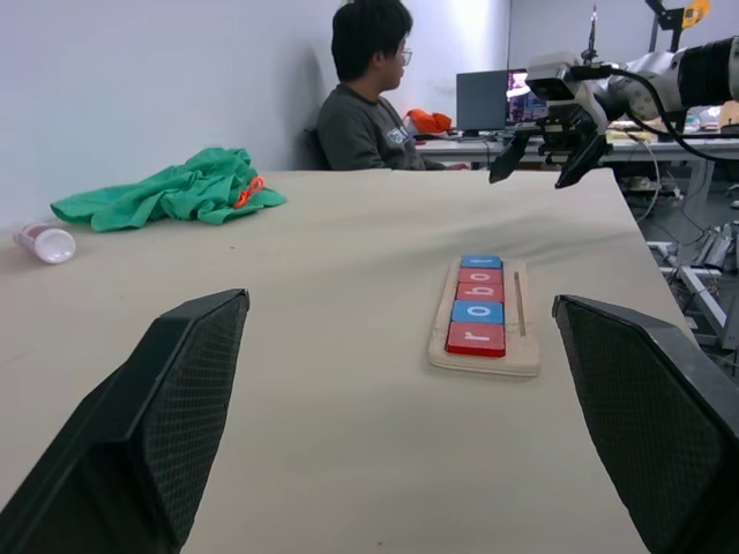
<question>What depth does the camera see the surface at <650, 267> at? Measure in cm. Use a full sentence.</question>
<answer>Looking through the camera, the surface at <650, 267> is about 34.6 cm away.</answer>
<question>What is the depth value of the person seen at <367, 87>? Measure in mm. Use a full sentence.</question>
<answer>The z-distance from the camera to the person seen at <367, 87> is 1077 mm.</answer>
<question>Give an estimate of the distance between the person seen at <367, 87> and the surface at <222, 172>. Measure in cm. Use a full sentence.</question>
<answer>The surface at <222, 172> lies at a distance from the person seen at <367, 87> of about 57.1 cm.</answer>
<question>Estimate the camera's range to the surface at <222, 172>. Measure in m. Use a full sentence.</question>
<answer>In camera coordinates, the surface at <222, 172> has a depth of 0.636 m.</answer>
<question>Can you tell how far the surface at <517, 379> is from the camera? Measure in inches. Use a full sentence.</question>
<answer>From the lens, the surface at <517, 379> is about 8.6 in away.</answer>
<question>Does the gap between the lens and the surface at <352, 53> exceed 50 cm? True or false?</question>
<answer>true</answer>
